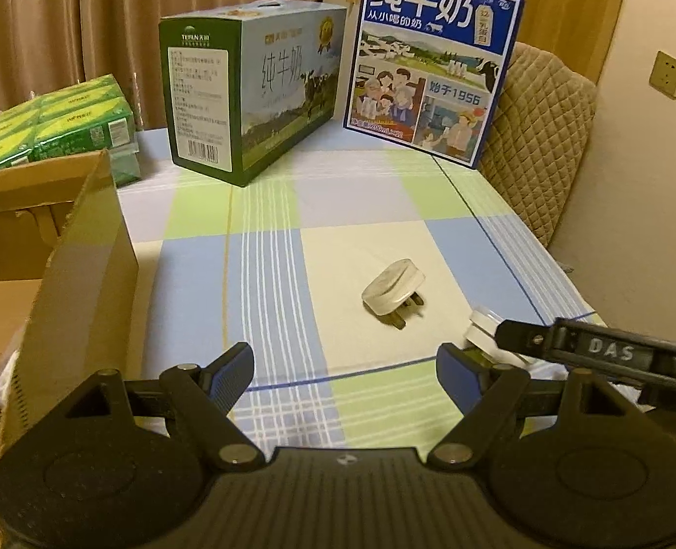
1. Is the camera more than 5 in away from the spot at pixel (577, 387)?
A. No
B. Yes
A
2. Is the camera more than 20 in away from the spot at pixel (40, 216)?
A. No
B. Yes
A
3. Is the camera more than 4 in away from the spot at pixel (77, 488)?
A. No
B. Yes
A
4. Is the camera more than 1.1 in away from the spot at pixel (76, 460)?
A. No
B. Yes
B
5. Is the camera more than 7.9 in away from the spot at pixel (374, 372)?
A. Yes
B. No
A
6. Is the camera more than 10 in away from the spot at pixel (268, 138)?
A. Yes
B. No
A
